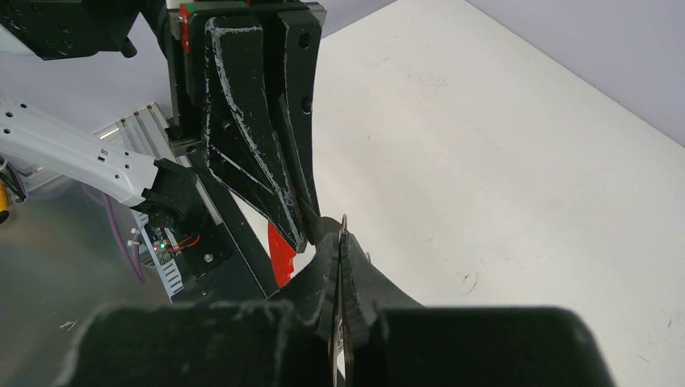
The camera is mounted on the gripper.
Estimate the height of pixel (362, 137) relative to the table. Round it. 0 cm
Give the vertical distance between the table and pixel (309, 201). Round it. 36 cm
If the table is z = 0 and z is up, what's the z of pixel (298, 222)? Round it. 36 cm
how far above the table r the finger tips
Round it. 40 cm
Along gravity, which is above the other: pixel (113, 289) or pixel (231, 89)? pixel (231, 89)
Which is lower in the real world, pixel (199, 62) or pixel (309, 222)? pixel (309, 222)
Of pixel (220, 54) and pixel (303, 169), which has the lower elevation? pixel (303, 169)
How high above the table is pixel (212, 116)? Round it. 40 cm
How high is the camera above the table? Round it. 54 cm
